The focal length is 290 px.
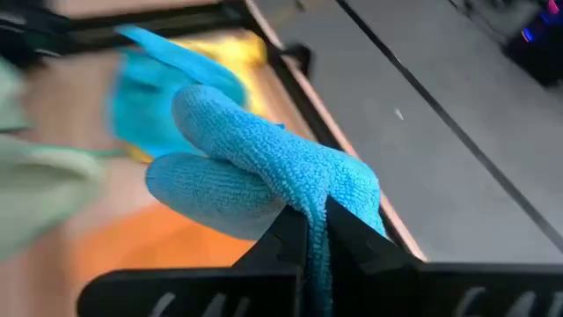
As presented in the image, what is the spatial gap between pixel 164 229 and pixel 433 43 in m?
2.528

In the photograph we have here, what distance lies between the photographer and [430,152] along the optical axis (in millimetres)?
1661

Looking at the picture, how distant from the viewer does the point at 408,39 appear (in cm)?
223.0

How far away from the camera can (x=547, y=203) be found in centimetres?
159.3

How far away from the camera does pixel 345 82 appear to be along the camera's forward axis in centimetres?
186.3

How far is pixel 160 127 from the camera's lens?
1.175ft

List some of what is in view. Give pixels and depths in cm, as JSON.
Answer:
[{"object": "teal-blue towel", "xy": [310, 204], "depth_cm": 9.0}]

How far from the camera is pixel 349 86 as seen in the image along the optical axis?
72.79 inches

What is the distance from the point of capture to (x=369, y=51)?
2072 mm

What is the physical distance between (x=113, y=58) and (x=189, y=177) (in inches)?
16.62

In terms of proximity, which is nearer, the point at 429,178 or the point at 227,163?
the point at 227,163

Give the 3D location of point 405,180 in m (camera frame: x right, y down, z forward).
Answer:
(0.640, 0.110, 1.535)

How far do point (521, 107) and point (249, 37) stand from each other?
7.487ft

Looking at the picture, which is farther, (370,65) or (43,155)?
(370,65)

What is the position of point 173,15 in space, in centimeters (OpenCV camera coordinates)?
(-19.7, -25.1, 49.7)

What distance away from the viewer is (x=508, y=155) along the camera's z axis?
173.5 centimetres

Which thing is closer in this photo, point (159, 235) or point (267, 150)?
point (267, 150)

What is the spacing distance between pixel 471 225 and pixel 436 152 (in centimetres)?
44.0
